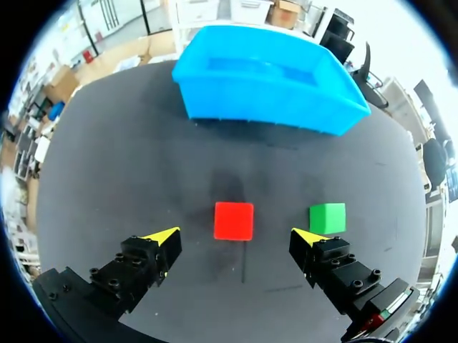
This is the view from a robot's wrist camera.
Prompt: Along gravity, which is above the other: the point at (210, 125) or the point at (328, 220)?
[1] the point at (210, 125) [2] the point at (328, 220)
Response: 2

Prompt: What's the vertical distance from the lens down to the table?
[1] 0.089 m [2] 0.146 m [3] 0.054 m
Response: 2

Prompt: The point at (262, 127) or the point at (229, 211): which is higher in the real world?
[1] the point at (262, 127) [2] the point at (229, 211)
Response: 2

